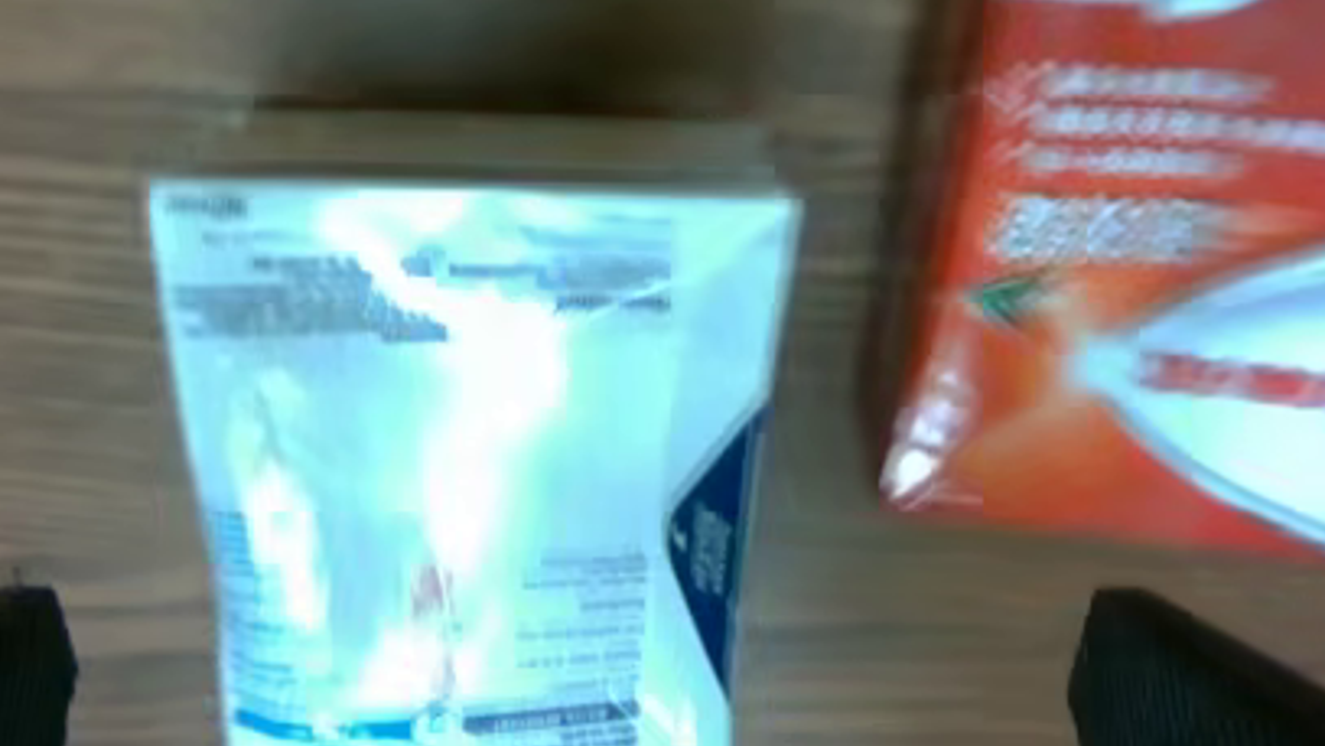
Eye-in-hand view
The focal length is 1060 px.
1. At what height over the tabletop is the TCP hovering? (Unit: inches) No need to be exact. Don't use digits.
three inches
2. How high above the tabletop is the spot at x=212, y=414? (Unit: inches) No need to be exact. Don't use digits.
two inches
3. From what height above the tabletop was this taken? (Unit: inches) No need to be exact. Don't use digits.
six inches
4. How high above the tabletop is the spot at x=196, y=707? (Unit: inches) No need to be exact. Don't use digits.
zero inches
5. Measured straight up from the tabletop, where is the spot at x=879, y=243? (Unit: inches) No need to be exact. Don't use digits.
zero inches
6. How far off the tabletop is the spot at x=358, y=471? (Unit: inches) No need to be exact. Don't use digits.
two inches
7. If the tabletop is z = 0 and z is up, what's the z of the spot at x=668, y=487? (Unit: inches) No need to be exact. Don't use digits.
two inches
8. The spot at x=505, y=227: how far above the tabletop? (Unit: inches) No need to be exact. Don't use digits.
two inches
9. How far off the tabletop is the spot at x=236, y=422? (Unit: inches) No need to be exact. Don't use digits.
two inches
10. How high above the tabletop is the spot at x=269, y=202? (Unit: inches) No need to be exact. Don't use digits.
two inches
